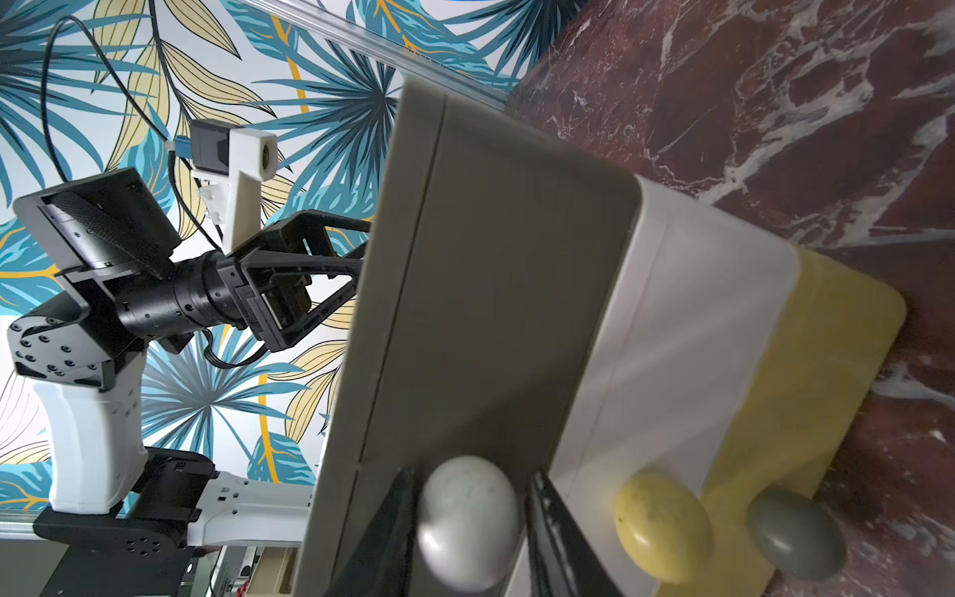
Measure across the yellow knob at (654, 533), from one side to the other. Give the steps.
Real span ≈ 2.8 cm
Edges: (631, 557), (694, 494)
Span in the image = sqrt((694 - 631)^2 + (557 - 494)^2) = 89 px
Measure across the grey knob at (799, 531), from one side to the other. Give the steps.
Real span ≈ 2.8 cm
Edges: (770, 562), (823, 508)
Span in the image = sqrt((823 - 770)^2 + (562 - 508)^2) = 76 px
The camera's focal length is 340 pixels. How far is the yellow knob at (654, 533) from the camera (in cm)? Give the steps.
Depth = focal length * real span / span in the image = 340 * 2.8 / 89 = 10.7 cm
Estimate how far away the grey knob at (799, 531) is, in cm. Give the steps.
Depth = focal length * real span / span in the image = 340 * 2.8 / 76 = 12.5 cm
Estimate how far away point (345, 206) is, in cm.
74.8
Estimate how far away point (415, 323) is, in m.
0.09
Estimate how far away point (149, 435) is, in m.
0.67
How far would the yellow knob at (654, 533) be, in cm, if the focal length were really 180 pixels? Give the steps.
Depth = focal length * real span / span in the image = 180 * 2.8 / 89 = 5.7 cm
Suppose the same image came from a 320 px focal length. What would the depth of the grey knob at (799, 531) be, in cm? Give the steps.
Depth = focal length * real span / span in the image = 320 * 2.8 / 76 = 11.8 cm
